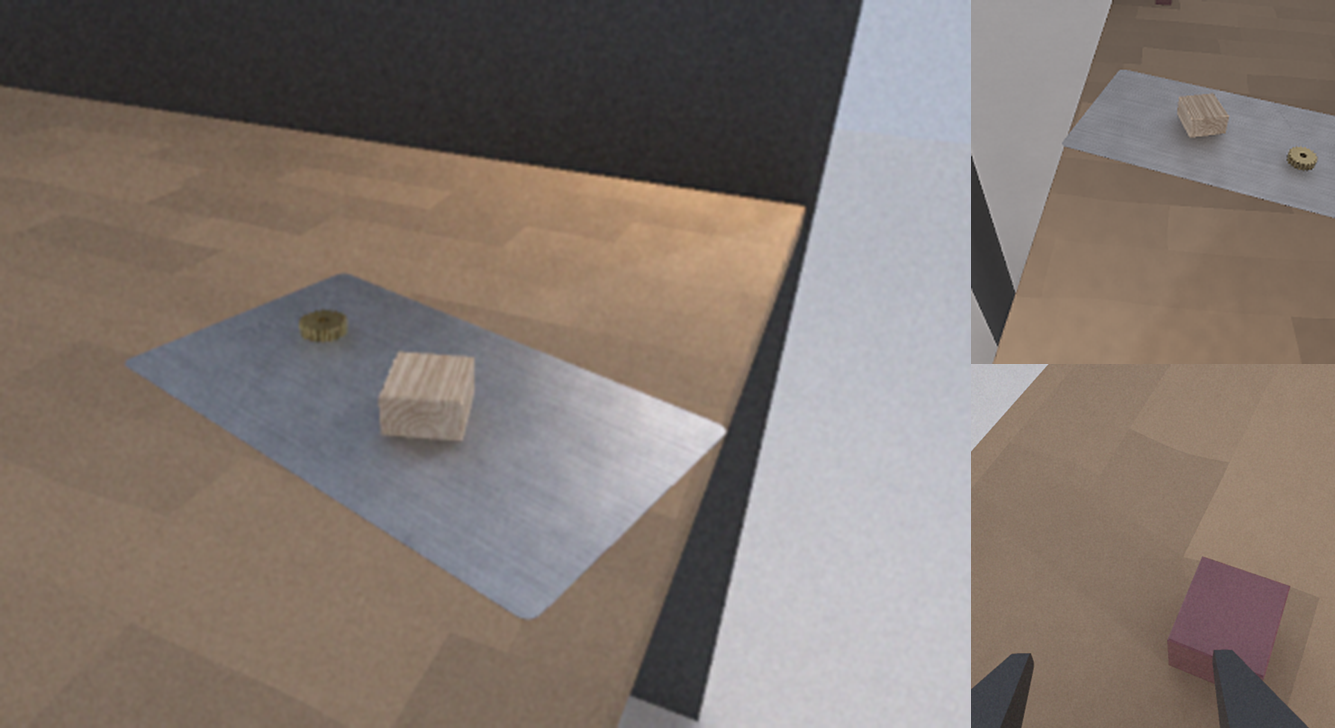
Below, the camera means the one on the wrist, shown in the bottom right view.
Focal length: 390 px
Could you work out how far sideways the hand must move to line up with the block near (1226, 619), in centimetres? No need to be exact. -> 3 to the right
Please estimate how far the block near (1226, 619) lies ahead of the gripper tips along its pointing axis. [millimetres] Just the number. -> 17
